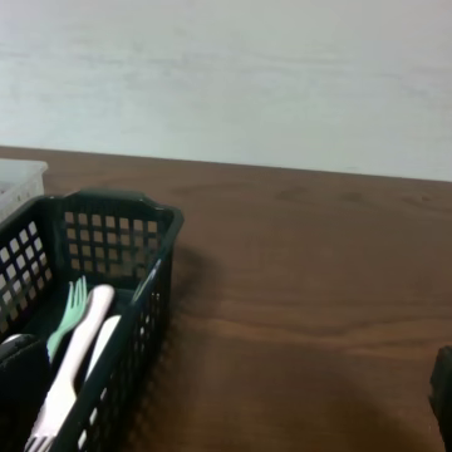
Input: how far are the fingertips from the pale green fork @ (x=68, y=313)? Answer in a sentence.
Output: Distance from the claw tips to the pale green fork @ (x=68, y=313) is estimated at 276 mm.
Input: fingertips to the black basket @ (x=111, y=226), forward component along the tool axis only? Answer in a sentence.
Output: Along where the gripper points, the separation between its tips and the black basket @ (x=111, y=226) is 254 mm.
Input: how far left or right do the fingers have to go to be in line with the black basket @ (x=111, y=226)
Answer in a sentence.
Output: Measured left/right from the fingertips, the black basket @ (x=111, y=226) sits 113 mm to the left.
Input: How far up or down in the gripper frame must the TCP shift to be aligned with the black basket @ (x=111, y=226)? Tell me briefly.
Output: It's 80 mm down.
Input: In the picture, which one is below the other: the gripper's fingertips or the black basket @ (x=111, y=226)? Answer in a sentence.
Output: In the picture, the gripper's fingertips are below the black basket @ (x=111, y=226).
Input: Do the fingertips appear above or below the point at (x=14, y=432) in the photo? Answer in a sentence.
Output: In the photo, the fingertips are above the point at (x=14, y=432).
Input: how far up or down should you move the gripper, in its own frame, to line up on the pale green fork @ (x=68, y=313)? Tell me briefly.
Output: It's 132 mm down.
